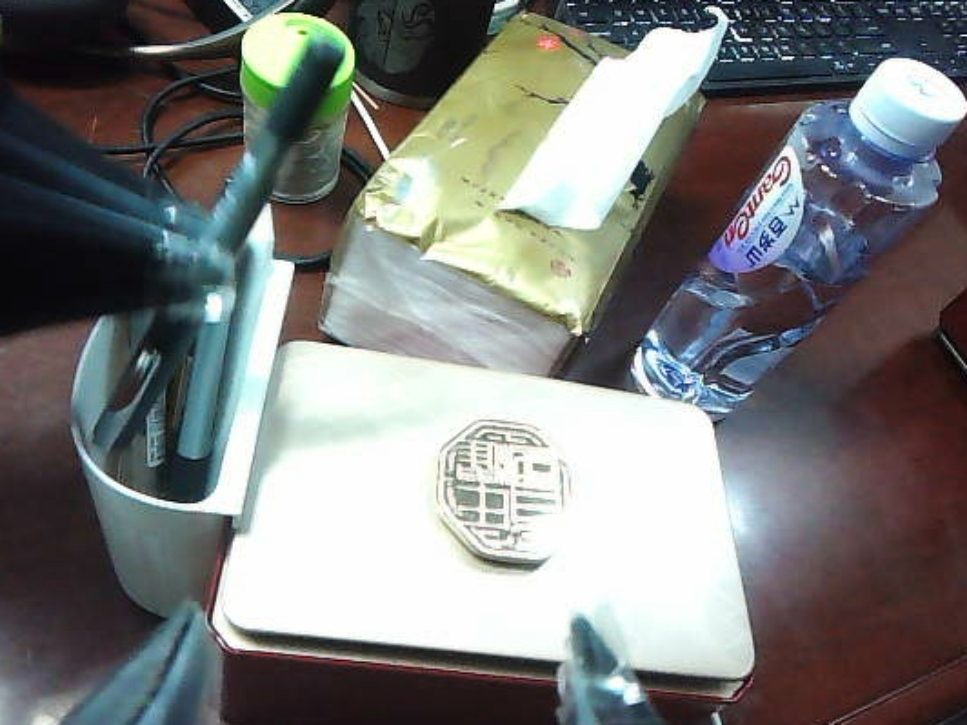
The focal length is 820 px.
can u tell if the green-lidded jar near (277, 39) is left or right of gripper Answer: left
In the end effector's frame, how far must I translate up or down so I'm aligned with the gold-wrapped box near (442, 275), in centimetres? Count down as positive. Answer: 7.3
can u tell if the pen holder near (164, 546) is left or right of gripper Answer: left
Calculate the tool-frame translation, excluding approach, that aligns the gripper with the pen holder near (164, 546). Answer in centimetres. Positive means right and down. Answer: -7.8, 10.0
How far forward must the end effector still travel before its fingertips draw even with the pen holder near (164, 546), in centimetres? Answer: 10.3
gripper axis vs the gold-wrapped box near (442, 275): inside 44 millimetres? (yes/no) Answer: no
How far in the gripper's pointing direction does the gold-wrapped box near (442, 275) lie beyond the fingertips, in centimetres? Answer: 21.4
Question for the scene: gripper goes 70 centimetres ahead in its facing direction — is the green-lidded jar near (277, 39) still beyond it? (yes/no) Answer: no
